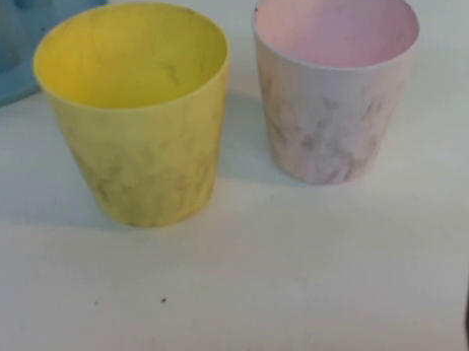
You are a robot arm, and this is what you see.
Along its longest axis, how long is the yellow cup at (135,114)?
10.2 cm
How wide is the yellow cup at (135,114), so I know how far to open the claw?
6.9 cm
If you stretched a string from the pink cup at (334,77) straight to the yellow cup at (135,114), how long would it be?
8.0 cm
